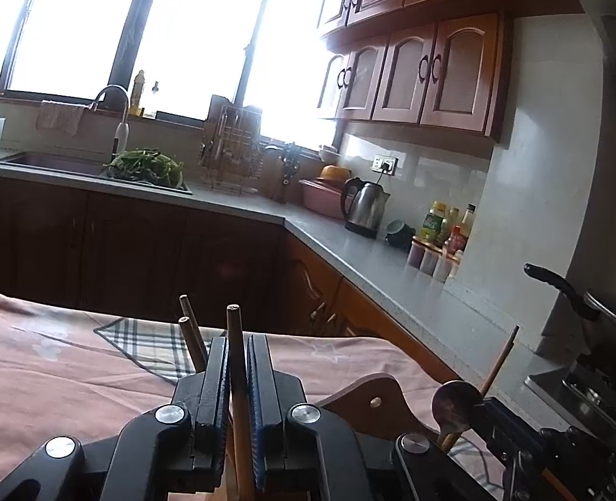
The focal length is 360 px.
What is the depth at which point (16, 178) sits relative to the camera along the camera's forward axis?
874mm

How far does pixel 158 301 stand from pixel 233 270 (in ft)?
1.010

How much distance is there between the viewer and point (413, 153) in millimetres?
1561

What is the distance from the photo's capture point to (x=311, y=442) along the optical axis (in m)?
0.075

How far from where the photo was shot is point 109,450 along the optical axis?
6.2cm

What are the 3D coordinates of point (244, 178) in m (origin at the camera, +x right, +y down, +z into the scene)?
(-0.288, -0.335, 1.609)

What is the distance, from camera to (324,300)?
3.324 ft

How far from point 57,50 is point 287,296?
172.9 centimetres

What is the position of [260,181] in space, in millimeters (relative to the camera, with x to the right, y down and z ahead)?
(-219, -326, 1661)

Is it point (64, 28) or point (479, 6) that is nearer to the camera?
point (479, 6)

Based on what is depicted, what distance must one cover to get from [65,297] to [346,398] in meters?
1.275

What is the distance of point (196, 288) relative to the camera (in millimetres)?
1278

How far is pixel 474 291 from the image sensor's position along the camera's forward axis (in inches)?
36.50

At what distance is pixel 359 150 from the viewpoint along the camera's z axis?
195.7 cm

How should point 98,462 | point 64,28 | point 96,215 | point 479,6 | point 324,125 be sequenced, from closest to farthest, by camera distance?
point 98,462, point 479,6, point 96,215, point 64,28, point 324,125

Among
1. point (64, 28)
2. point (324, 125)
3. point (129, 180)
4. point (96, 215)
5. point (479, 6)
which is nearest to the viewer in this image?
point (479, 6)

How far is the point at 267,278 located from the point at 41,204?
0.878 meters

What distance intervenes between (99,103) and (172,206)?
764 millimetres

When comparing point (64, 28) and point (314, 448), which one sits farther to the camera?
point (64, 28)

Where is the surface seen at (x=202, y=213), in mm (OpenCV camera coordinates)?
(-364, -130, 1201)

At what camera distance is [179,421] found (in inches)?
2.85

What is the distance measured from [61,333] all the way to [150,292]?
895 millimetres

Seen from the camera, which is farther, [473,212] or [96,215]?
[473,212]
